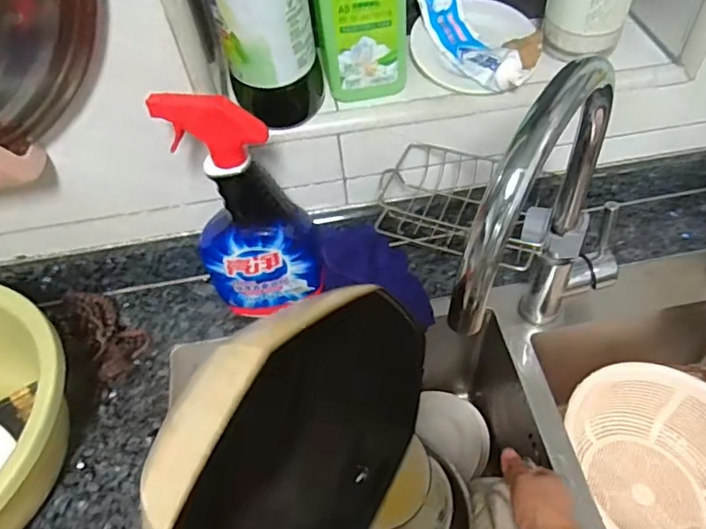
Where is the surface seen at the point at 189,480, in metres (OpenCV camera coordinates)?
(-0.095, 0.128, 0.323)

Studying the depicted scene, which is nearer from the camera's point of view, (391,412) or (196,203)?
(391,412)

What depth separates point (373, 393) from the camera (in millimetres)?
519

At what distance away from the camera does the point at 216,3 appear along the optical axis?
1.716ft

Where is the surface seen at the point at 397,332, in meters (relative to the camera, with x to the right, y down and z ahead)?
(0.043, 0.065, 0.512)

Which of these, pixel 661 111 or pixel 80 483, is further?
pixel 661 111

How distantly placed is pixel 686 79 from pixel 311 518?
0.648 m

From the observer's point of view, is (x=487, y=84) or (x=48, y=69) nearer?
(x=48, y=69)

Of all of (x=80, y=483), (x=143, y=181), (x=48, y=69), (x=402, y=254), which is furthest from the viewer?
(x=402, y=254)

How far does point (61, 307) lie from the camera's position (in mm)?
703

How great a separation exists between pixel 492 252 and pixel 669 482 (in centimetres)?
56.1

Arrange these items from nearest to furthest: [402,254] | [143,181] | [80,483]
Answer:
[80,483] → [143,181] → [402,254]

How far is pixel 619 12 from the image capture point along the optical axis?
601 mm

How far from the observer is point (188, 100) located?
1.650 feet

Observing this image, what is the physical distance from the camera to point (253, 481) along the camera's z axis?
1.648 ft

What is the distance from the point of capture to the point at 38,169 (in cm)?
56.8

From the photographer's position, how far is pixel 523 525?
1.427 feet

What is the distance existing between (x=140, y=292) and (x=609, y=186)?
2.078ft

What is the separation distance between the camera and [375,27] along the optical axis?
22.40 inches

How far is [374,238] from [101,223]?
32.6 centimetres

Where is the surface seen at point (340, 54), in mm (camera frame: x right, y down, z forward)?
(-10, -209, 585)

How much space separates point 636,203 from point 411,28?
1.241 feet

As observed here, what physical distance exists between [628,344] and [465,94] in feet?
1.337
